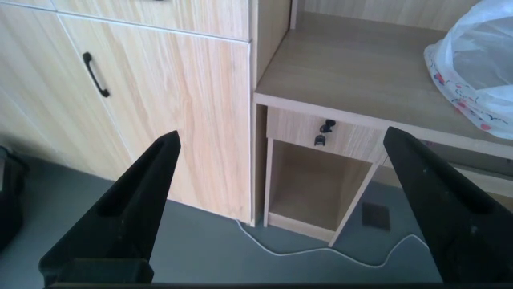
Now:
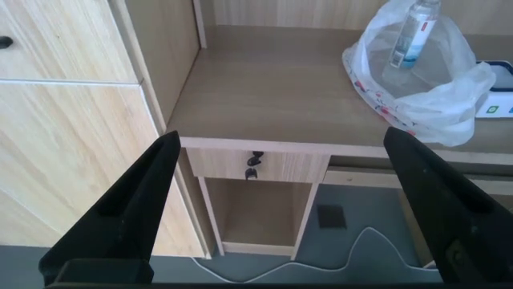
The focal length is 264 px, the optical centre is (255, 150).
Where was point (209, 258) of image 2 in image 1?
[253, 225]
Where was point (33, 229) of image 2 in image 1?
[118, 164]
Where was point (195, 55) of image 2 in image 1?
[283, 34]
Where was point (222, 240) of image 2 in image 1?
[269, 210]
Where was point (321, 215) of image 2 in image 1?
[365, 213]
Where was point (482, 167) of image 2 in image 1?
out of view
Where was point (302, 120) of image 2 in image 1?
[377, 100]
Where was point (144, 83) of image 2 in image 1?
[252, 42]
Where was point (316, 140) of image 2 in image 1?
[388, 118]
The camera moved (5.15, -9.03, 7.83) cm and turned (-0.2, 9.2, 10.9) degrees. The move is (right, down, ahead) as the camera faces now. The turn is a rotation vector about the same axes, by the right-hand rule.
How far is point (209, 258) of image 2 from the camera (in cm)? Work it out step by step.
In image 1: (253, 225)
Lens distortion: small
Corrected for the turn = (253, 225) rotated by (0.2, -9.2, -10.9) degrees = (225, 228)
Disparity in y = 228 - 258 = -30 px
Pixels from centre = 228 - 150 = 78 px
Depth = (focal length · move down - pixels from centre · move ahead) / disparity = (264 · (-9.03) - 78 · 7.83) / (-30) = (-2383.92 - 610.74) / (-30) = -2994.66 / (-30) = 99.8 cm
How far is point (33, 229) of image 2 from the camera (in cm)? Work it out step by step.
In image 1: (118, 164)
Lens distortion: small
Corrected for the turn = (118, 164) rotated by (0.2, -9.2, -10.9) degrees = (65, 197)
Disparity in x = 65 - 33 = 32 px
Pixels from centre = 65 - 255 = -190 px
Depth = (focal length · move right - pixels from centre · move ahead) / disparity = (264 · 5.15 - (-190) · 7.83) / 32 = (1359.6 - (-1487.7)) / 32 = 2847.3 / 32 = 89.0 cm
